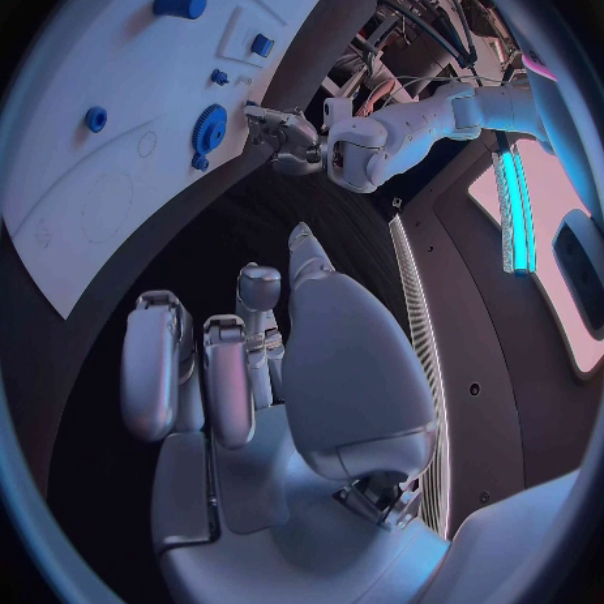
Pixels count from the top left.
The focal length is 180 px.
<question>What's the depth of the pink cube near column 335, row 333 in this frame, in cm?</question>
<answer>Not in this picture</answer>
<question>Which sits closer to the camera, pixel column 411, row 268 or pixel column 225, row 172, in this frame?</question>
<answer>Pixel column 225, row 172</answer>
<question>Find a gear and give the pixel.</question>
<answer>column 210, row 124</answer>
